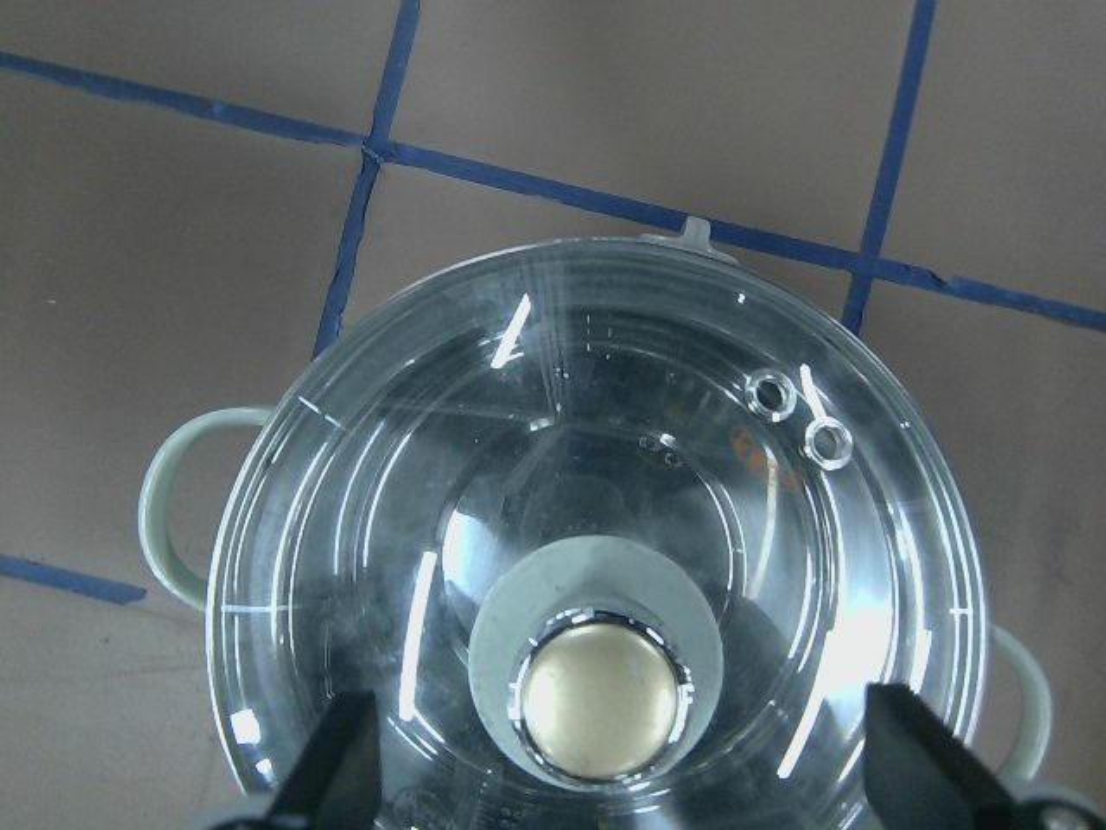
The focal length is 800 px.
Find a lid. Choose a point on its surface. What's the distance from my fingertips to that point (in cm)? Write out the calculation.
Where the fingertips would meet: at (615, 704), depth ≈ 16.0 cm
Lid: at (543, 554), depth ≈ 21.7 cm
Forward = object depth − fingertip depth = 21.7 − 16.0 = 5.7 cm
Right of the fingertips ≈ -1.5 cm
Down from the fingertips ≈ -2.0 cm
Distance = √(forward² + right² + down²) = √(5.7² + (-1.5)² + (-2.0)²) = 6.2 cm
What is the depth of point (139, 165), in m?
0.388
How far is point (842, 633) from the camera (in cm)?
26.7
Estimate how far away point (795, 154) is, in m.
0.384
